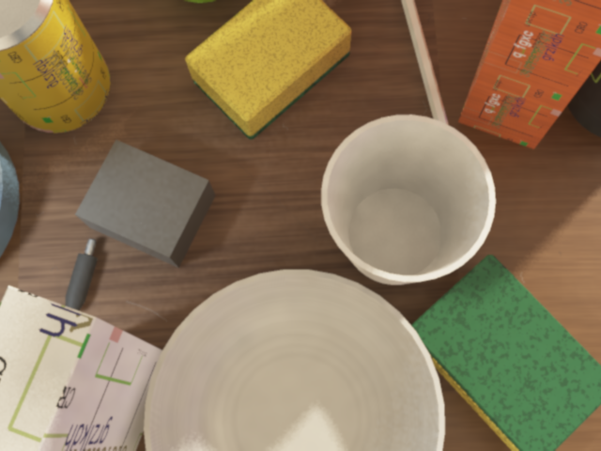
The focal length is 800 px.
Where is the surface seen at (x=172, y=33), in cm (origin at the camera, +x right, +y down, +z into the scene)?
(-8.6, -12.9, 54.1)

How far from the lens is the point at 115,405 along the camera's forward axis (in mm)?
397

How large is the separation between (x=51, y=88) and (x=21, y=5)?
0.062 m

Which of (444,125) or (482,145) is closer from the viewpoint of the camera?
(444,125)

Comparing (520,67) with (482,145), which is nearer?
(520,67)

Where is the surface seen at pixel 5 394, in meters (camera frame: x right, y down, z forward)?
(-0.115, 0.066, 0.316)

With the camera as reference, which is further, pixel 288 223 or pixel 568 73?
pixel 288 223

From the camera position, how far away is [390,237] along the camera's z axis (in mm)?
498

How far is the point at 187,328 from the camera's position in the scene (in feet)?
1.477

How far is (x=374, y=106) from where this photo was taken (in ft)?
1.719

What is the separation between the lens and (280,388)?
18.78 inches

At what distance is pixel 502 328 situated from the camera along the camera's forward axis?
46.0 cm

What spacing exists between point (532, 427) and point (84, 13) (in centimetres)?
38.9

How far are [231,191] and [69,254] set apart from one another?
0.108 meters

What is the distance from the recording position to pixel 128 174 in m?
0.483

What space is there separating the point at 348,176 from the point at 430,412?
13.9 cm

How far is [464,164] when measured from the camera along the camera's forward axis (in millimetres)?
439
